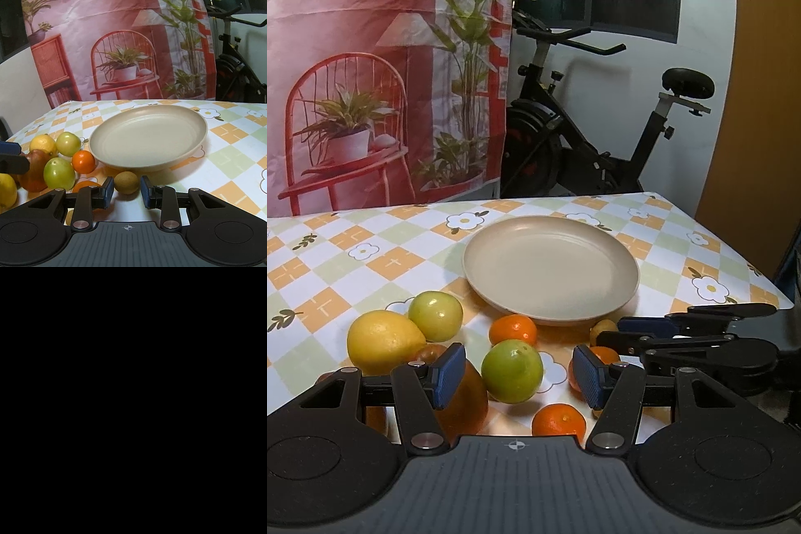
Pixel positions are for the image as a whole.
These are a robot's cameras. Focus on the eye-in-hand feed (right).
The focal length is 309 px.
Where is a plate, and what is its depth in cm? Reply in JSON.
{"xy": [482, 263], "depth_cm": 34.7}
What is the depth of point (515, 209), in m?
0.49
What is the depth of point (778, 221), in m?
0.59
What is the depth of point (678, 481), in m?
0.04
